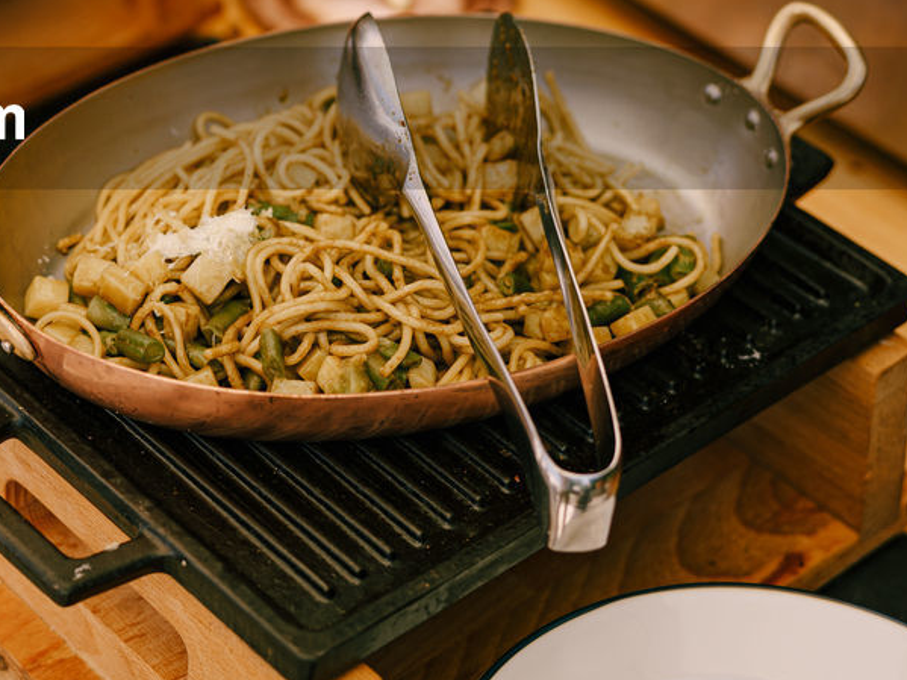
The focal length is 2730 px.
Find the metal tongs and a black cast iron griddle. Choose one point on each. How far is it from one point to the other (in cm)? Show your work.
Metal tongs: at (403, 177), depth ≈ 111.1 cm
Black cast iron griddle: at (391, 494), depth ≈ 104.3 cm
Gap in the image plane ≈ 12.0 cm
Depth gap = 111.1 − 104.3 = 6.8 cm
Distance = √(gap in the image plane² + depth gap²) = √(12.0² + 6.8²) = 13.8 cm
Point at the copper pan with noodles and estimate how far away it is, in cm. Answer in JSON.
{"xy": [267, 73], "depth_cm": 120.8}
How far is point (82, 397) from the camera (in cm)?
107.0
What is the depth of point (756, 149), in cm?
115.3
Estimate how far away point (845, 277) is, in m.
1.130
